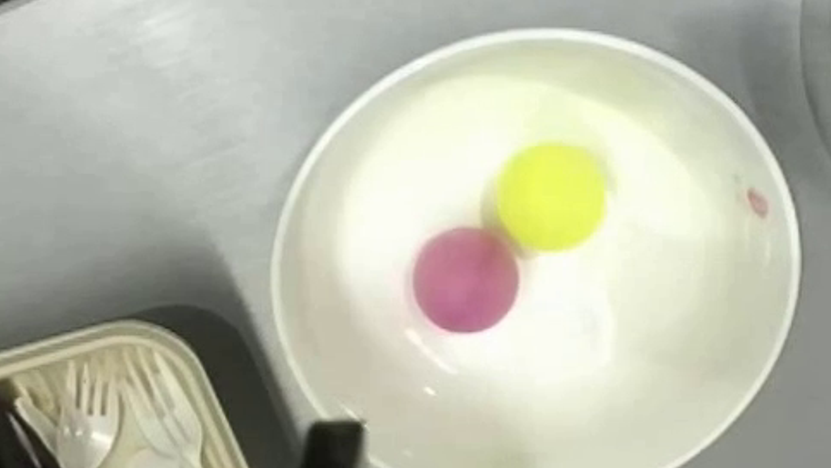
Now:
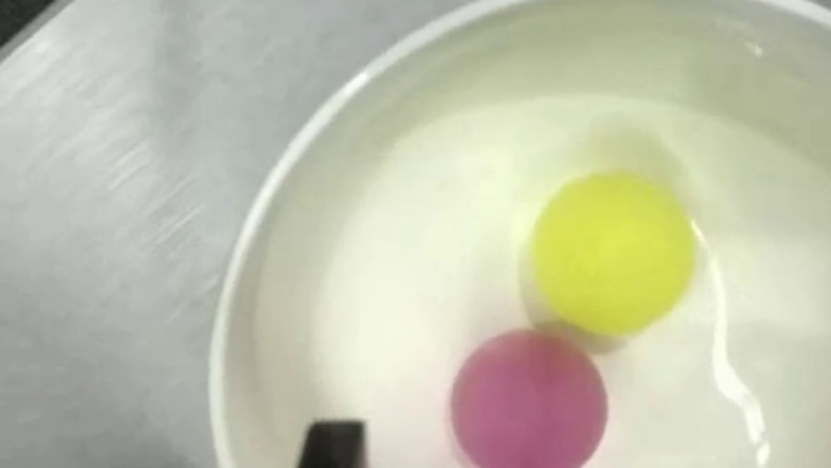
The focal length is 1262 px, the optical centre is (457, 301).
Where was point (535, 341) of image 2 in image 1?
[482, 238]
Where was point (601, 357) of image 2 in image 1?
[522, 260]
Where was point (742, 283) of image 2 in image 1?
[627, 240]
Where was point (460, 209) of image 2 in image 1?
[460, 137]
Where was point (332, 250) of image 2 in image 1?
[371, 141]
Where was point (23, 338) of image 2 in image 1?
[130, 131]
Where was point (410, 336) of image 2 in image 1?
[401, 210]
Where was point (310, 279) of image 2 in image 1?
[352, 157]
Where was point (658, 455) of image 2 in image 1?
[539, 334]
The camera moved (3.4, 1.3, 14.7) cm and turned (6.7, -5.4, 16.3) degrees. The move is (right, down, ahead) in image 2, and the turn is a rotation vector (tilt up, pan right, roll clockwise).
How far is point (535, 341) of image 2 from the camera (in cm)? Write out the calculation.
Match in image 1: (482, 238)
Lens distortion: small
Without the rotation = (482, 238) rotated by (-6.7, 5.4, -16.3) degrees = (602, 362)
Parallax in x = 602 - 535 = 67 px
Pixels from centre = 602 - 457 = 145 px
Depth = (focal length · move right - pixels from centre · move ahead) / parallax = (1262 · 3.4 - 145 · 14.7) / 67 = (4290.8 - 2131.5) / 67 = 2159.3 / 67 = 32.2 cm
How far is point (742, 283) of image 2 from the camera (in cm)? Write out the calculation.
Match in image 1: (627, 240)
Lens distortion: small
Without the rotation = (627, 240) rotated by (-6.7, 5.4, -16.3) degrees = (745, 323)
Parallax in y = 323 - 283 = 40 px
Pixels from centre = 323 - 301 = 22 px
Depth = (focal length · move down - pixels from centre · move ahead) / parallax = (1262 · 1.3 - 22 · 14.7) / 40 = (1640.6 - 323.4) / 40 = 1317.2 / 40 = 32.9 cm
